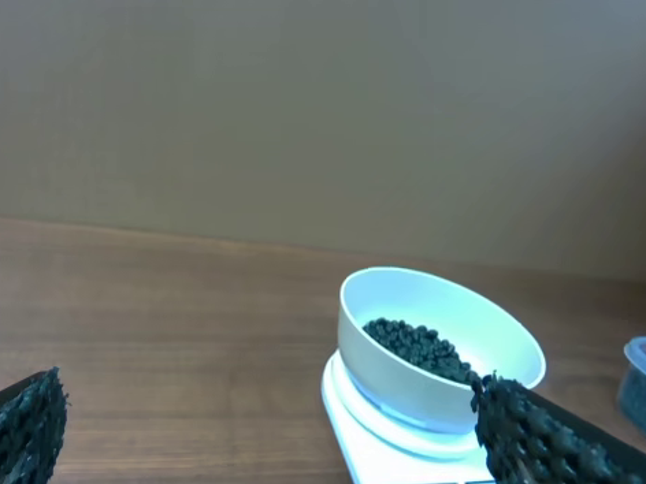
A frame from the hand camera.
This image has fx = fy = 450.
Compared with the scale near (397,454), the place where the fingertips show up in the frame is higher.
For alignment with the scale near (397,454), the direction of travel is right.
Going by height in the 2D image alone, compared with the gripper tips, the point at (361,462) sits lower.
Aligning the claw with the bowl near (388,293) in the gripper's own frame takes 0.103 m to the right and 0.164 m down.
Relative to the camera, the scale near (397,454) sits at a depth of 0.327 m.
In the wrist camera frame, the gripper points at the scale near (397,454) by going down.
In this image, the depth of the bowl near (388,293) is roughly 0.433 m.
